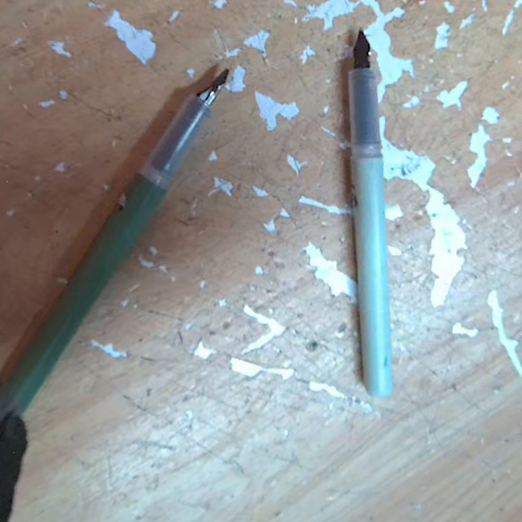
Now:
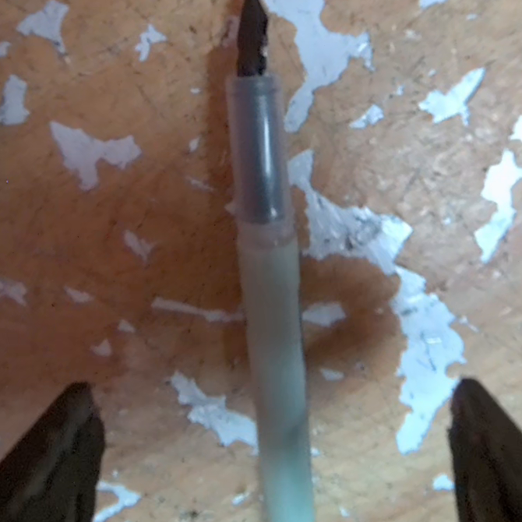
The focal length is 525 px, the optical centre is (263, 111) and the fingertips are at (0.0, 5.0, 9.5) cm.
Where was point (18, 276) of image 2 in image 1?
[228, 178]
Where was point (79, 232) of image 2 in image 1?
[264, 154]
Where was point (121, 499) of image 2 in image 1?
[273, 330]
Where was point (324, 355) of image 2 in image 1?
[390, 239]
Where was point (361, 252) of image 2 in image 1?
[409, 176]
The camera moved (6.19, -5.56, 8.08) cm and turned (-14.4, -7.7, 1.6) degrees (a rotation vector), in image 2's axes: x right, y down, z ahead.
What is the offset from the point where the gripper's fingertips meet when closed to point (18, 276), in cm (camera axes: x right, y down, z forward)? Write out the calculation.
In image 1: (228, 178)
Lens distortion: small
With the camera's turn undone = (228, 178) rotated by (14.4, 7.7, -1.6) degrees = (299, 45)
Shift in x = 299 - 18 = 281 px
Pixels from centre = 299 - 263 = 36 px
Depth = (focal length * move right - pixels from centre * move ahead) / shift = (525 * 6.19 - 36 * 8.08) / 281 = (3249.75 - 290.88) / 281 = 2958.87 / 281 = 10.5 cm
Right of the camera ≈ -4.9 cm
Down from the camera ≈ 3.1 cm
From the fingertips = (right, down, depth) - fingertips = (-4.9, 3.1, 10.5) - (0.0, 5.0, 9.5) = (-4.9, -1.9, 1.0) cm
Is that point where the fingertips would close? no
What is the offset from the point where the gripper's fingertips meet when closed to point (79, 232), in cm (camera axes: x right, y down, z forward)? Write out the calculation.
In image 1: (264, 154)
Lens distortion: small
With the camera's turn undone = (264, 154) rotated by (14.4, 7.7, -1.6) degrees = (335, 20)
Shift in x = 335 - 79 = 256 px
Pixels from centre = 335 - 263 = 72 px
Depth = (focal length * move right - pixels from centre * move ahead) / shift = (525 * 6.19 - 72 * 8.08) / 256 = (3249.75 - 581.76) / 256 = 2667.99 / 256 = 10.4 cm
Right of the camera ≈ -3.6 cm
Down from the camera ≈ 2.2 cm
From the fingertips = (right, down, depth) - fingertips = (-3.6, 2.2, 10.4) - (0.0, 5.0, 9.5) = (-3.6, -2.8, 0.9) cm
Is that point where the fingertips would close? no
